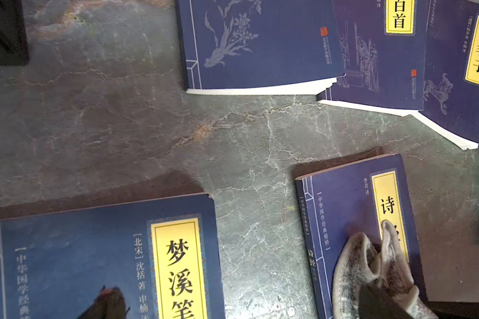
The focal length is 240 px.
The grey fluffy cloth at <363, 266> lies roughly seventeen centimetres from the fingertips.
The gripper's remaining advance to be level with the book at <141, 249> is five centimetres.
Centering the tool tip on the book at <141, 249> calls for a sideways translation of six centimetres to the left.
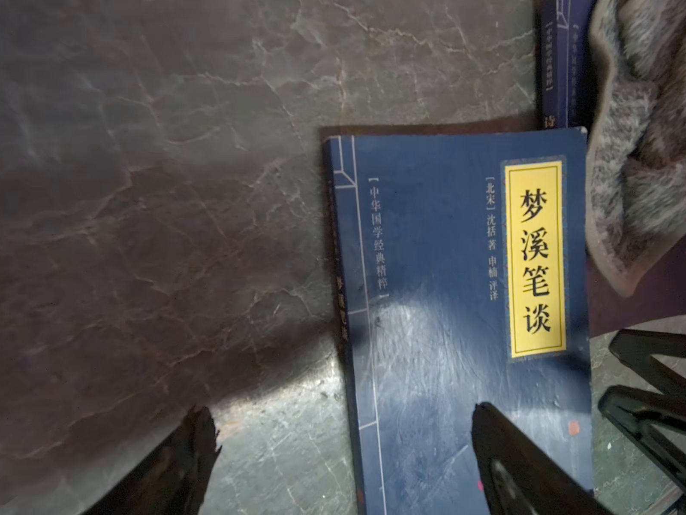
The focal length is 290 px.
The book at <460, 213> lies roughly nine centimetres from the fingertips.
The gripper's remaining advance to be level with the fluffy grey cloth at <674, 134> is ten centimetres.
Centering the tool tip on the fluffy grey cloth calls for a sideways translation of eighteen centimetres to the right.
